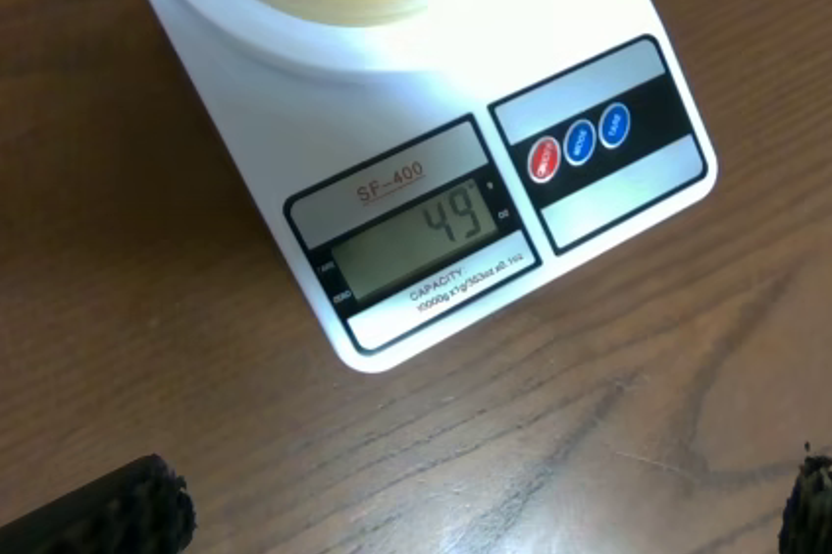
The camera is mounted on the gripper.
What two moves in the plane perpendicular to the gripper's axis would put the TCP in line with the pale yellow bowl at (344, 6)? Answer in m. left by 0.039 m, then up by 0.063 m
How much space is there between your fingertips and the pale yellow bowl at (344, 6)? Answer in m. approximately 0.131 m
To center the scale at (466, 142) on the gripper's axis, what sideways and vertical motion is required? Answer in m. left by 0.009 m, then up by 0.021 m
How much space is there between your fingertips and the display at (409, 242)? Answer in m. approximately 0.121 m
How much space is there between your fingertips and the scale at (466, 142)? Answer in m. approximately 0.137 m
